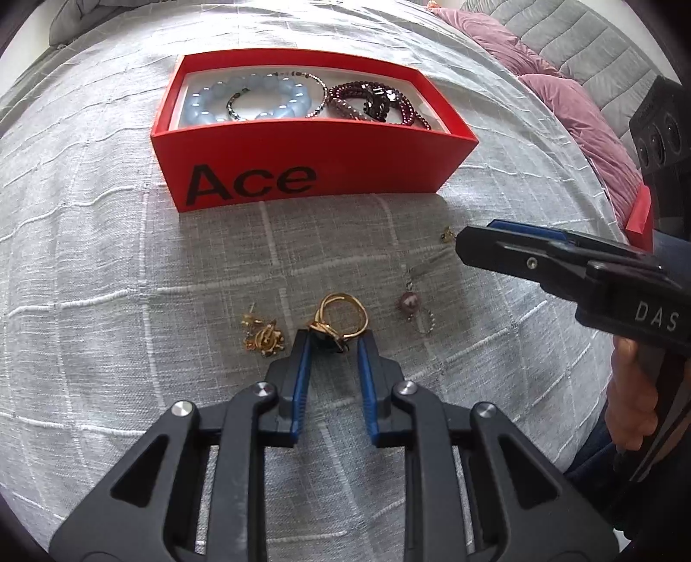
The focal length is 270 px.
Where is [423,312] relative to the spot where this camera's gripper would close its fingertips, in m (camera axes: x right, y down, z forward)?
(0.051, -0.012, 0.014)

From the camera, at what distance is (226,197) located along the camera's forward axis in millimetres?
131

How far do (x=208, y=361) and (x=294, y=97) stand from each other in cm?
14.5

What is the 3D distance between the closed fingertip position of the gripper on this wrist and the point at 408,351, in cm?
4.1

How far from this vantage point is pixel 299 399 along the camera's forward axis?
7.7 cm

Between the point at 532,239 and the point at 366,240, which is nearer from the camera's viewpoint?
the point at 532,239

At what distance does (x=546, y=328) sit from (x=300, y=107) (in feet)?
0.780

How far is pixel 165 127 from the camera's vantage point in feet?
0.300

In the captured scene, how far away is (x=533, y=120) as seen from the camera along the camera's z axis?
14.35 inches

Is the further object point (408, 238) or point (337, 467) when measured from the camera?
point (408, 238)

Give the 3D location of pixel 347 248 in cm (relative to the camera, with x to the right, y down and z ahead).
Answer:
(0.7, -1.3, 14.4)

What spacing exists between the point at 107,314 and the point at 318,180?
13.7 centimetres

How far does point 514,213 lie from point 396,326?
17.4 centimetres

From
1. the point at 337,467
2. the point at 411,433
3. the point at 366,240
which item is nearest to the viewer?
the point at 411,433

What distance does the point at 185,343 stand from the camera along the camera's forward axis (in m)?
0.107

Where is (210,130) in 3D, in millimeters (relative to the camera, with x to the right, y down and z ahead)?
(-50, -57, 88)

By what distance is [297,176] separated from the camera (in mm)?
132

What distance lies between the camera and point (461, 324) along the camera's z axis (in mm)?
147

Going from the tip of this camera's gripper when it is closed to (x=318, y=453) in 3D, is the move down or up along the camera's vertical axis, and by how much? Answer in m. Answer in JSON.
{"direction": "down", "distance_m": 0.049}

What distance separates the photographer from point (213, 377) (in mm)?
105

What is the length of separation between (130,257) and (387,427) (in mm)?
143

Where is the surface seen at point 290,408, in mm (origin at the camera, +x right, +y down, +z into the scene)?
(-13, 42, 73)

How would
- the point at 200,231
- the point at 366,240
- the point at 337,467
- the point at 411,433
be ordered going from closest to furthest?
1. the point at 411,433
2. the point at 337,467
3. the point at 200,231
4. the point at 366,240

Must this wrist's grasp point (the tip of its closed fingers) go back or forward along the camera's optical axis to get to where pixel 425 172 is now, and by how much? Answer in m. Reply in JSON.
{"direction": "forward", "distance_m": 0.024}

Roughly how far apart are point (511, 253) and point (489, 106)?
348mm

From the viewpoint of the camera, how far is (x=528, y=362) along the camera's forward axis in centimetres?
14.8
